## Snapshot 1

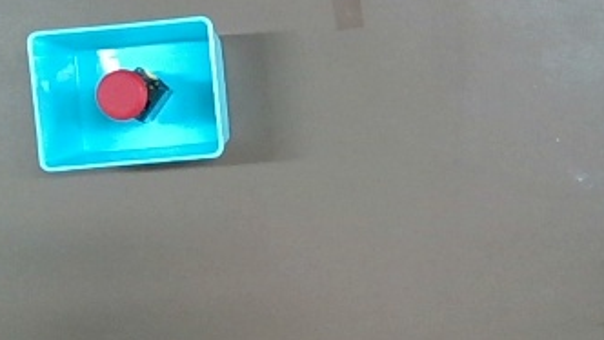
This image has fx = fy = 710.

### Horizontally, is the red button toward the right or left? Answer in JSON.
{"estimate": "left"}

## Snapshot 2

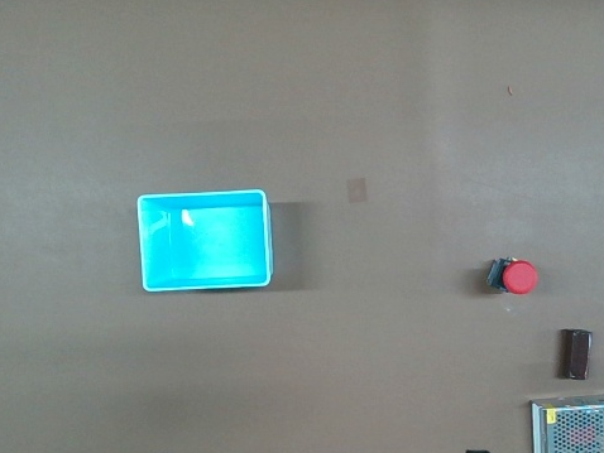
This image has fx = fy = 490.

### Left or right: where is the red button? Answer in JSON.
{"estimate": "right"}

